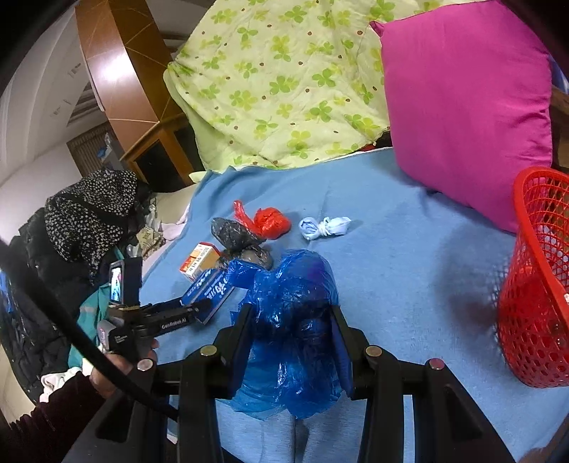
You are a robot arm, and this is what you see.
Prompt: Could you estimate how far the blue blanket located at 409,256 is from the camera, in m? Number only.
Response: 0.273

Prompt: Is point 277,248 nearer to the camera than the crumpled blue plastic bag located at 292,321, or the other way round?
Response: crumpled blue plastic bag located at 292,321

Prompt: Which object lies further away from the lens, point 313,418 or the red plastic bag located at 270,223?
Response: red plastic bag located at 270,223

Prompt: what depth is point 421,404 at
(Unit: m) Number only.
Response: 0.054

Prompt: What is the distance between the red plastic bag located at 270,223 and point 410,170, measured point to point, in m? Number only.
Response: 0.313

